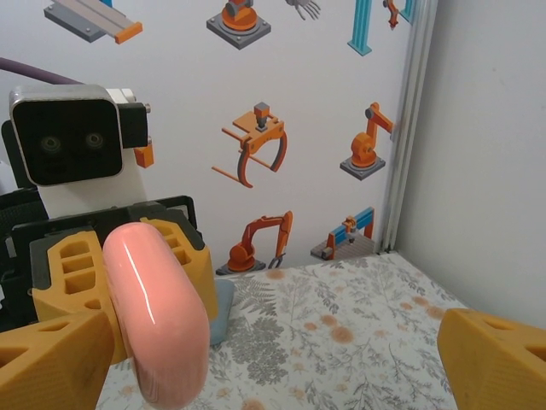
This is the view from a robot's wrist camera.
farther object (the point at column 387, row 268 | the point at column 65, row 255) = The point at column 387, row 268.
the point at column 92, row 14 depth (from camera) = 57.0 cm.
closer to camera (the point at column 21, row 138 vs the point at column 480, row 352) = The point at column 480, row 352.
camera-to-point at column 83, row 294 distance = 12.1 cm.
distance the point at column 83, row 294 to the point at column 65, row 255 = 3.0 cm.
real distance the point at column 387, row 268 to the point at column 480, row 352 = 75.0 cm.
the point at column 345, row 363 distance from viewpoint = 52.0 cm.
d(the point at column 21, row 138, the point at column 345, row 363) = 51.6 cm.
